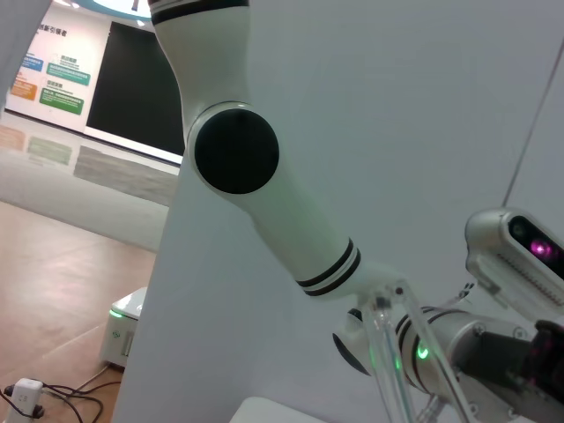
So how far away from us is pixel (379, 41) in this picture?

The camera depth at pixel (379, 41) is 25.1 inches.

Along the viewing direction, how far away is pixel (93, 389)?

In this image, the depth of pixel (93, 389) is roughly 67.2 inches.

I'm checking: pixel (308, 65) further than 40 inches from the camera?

no

